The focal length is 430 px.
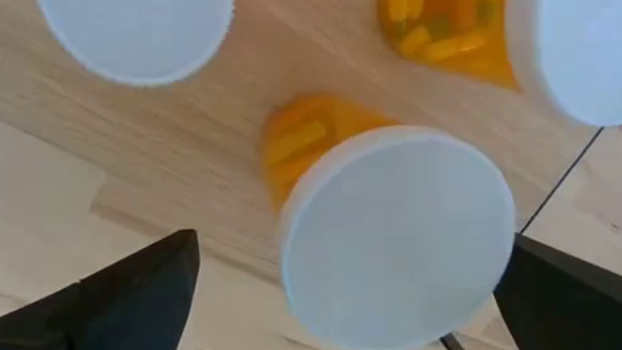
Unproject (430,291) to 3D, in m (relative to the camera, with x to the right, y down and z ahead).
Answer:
(0.023, 0.023, 0.084)

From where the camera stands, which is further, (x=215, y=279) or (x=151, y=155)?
(x=215, y=279)

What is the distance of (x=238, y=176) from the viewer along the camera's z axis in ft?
0.625

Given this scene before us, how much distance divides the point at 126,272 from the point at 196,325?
5.66 inches

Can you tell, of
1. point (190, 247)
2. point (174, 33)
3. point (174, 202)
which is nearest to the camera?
point (174, 33)

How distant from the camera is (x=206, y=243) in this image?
0.196m

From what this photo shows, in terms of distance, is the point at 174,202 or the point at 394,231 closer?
the point at 394,231

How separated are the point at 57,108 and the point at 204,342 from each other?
0.420 ft

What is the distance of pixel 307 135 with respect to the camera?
0.441 feet

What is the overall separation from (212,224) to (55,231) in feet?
0.215

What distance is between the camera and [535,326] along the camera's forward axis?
0.088 metres

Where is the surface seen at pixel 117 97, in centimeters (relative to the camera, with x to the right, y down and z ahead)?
(-7.7, -3.1, 16.8)

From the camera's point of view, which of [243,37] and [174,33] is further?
[243,37]

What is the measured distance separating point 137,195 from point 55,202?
0.032 m

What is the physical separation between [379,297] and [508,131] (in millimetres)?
169

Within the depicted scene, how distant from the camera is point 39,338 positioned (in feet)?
0.180

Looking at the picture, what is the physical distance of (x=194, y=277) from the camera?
0.101 meters

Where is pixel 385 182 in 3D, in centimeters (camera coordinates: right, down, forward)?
(1.3, 0.1, 7.3)

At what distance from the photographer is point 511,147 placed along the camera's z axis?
0.726ft

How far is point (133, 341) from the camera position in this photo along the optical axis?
0.072 meters

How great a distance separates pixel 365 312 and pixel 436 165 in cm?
3.1

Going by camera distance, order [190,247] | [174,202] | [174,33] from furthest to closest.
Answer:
[174,202], [190,247], [174,33]

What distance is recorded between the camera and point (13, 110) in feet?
0.526
